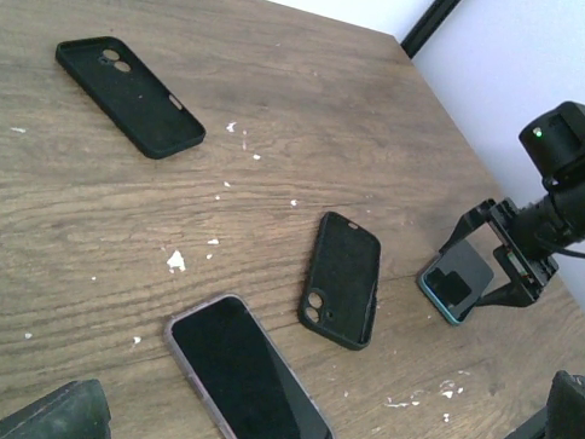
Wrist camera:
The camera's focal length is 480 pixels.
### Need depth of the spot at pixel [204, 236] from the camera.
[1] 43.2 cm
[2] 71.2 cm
1

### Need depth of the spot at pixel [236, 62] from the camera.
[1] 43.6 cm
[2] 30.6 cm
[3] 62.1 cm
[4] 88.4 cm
3

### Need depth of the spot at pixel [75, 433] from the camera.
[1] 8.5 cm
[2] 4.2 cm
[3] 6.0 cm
1

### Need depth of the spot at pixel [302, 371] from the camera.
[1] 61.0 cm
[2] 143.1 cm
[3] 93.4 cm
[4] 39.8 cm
4

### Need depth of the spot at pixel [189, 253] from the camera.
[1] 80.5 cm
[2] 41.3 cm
2

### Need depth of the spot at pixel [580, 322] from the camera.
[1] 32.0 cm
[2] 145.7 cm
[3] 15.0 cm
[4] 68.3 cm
4

